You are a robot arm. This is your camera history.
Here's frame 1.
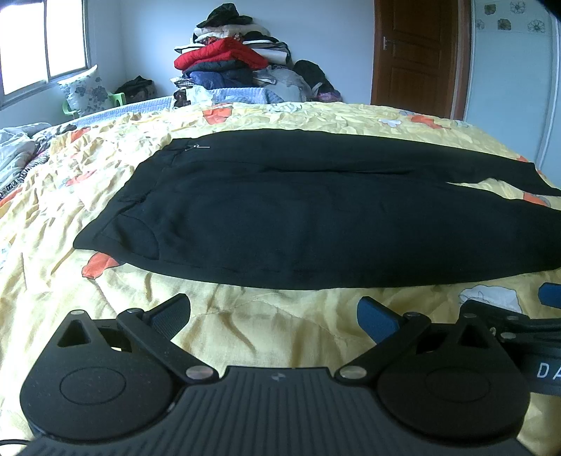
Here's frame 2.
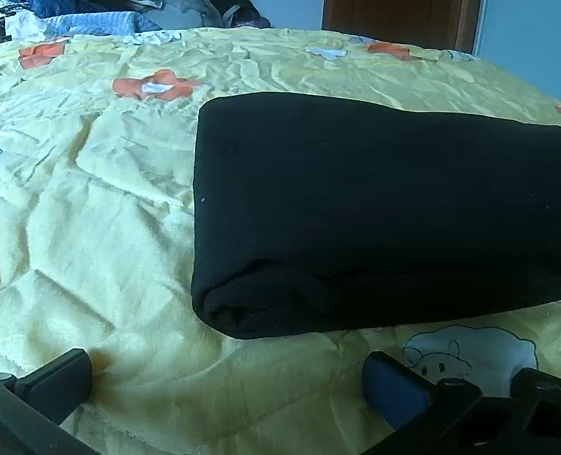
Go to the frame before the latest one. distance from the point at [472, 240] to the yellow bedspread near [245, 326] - 10 inches
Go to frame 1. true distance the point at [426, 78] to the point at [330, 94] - 41 inches
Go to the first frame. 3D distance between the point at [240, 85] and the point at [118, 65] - 69 inches
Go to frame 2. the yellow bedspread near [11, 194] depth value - 9 inches
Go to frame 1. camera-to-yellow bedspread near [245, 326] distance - 7 inches
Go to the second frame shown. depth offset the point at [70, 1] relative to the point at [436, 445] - 56 inches
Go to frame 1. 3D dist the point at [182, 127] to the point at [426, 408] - 26 inches
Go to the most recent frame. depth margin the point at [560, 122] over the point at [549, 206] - 10 inches
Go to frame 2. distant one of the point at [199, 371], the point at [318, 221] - the point at [318, 221]
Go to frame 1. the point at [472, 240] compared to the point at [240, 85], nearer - the point at [472, 240]
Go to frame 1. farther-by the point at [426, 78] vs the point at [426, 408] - 75 inches
